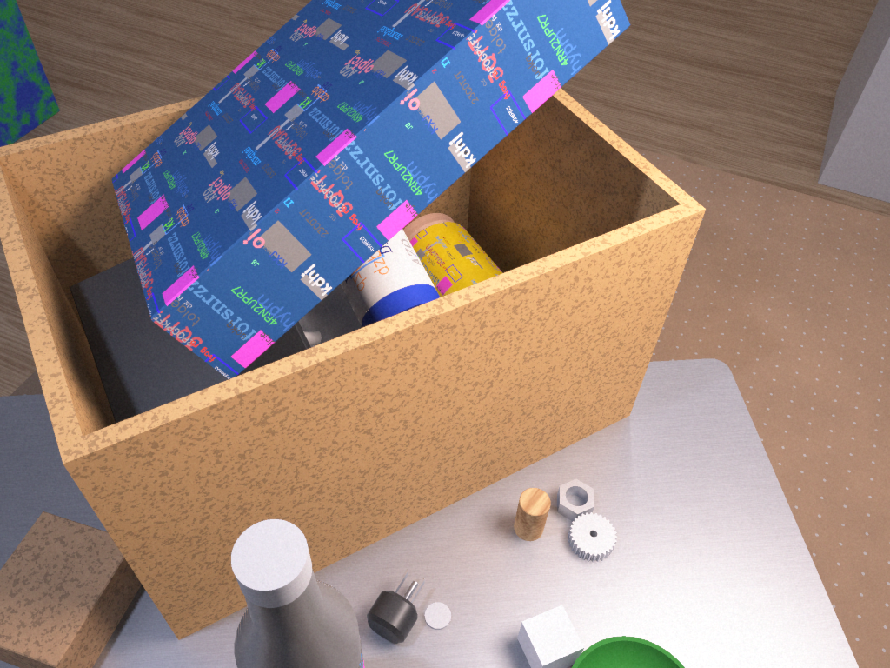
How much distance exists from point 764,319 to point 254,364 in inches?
19.21

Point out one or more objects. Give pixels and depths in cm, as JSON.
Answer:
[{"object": "cylinder", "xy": [532, 514], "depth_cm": 52.7}, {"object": "nut", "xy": [575, 490], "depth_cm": 57.8}]

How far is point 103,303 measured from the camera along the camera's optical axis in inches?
19.14

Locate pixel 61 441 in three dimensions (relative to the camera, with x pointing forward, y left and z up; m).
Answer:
(0.345, 0.174, -0.049)

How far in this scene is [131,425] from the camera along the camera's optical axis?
13.83 inches

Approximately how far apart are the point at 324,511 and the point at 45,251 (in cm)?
27.6

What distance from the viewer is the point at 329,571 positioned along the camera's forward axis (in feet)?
1.762

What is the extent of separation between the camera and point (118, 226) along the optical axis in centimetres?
55.8

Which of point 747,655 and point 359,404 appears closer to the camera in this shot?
point 359,404

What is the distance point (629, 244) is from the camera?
452 millimetres

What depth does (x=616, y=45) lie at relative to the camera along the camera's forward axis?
2433 mm

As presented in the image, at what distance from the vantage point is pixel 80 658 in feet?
1.549

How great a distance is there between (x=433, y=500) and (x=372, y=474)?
8.7 cm

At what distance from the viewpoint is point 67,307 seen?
1.784 feet

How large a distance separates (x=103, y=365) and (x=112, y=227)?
13.5 cm

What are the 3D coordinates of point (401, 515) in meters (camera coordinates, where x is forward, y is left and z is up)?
(0.544, 0.031, -0.130)

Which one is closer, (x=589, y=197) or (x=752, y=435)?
(x=589, y=197)
